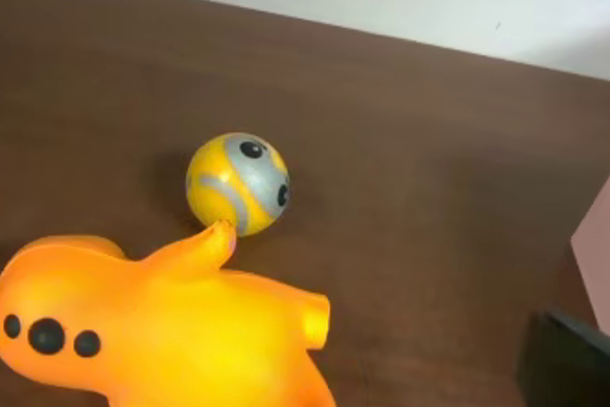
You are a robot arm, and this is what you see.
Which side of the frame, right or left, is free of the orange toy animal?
right
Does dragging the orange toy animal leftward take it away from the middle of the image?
yes
